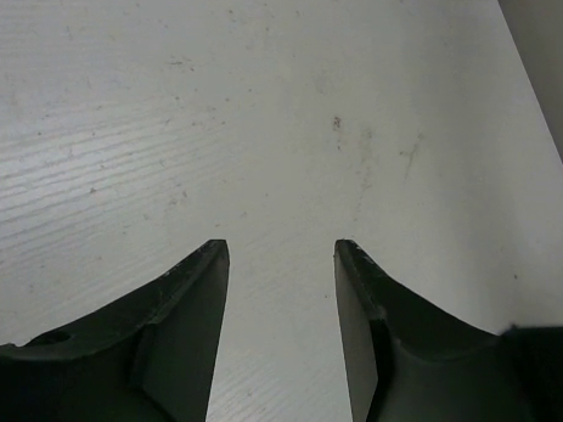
Check: point [275, 343] nearer than 0.1 m to camera?
=> No
Report the depth value at point [426, 226]. No need to be exact.
=> Roughly 0.36 m.
What's the straight distance from point [370, 403] over to point [467, 191]? No need to be exact.
=> Close to 0.35 m.
Which is farther from the spot the photo was taken from, point [467, 191] or point [255, 45]?
=> Point [467, 191] is the farther one.
Of point [370, 403] and point [159, 110], which has the smaller depth?
=> Point [370, 403] sits closer.
Checking: how far is point [431, 286] from my camera right now? No need to be exact.
=> I'd estimate 0.35 m.
